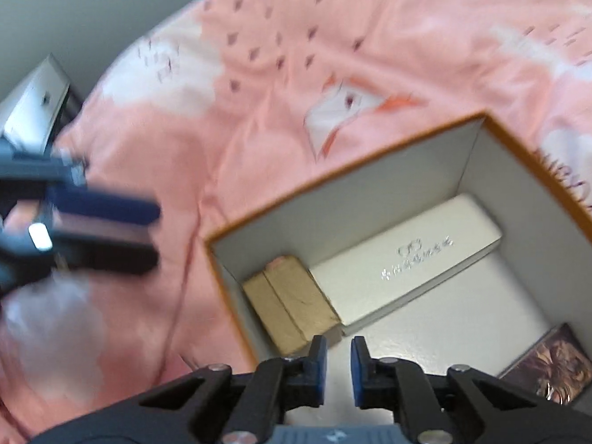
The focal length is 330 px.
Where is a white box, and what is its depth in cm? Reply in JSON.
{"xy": [389, 269], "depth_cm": 27.1}
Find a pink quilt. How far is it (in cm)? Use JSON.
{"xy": [291, 73], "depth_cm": 36.5}
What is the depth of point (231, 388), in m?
0.083
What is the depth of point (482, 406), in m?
0.066
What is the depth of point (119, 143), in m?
0.259
